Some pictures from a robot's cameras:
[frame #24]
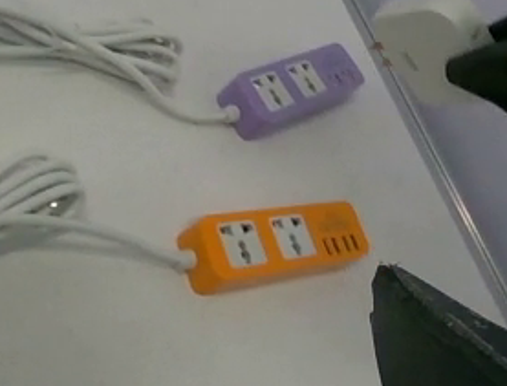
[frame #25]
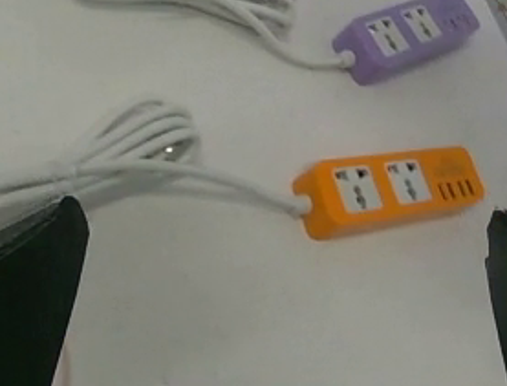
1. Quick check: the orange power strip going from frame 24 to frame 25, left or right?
Right
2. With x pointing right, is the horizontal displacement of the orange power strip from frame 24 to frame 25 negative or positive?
Positive
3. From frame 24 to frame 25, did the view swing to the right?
No
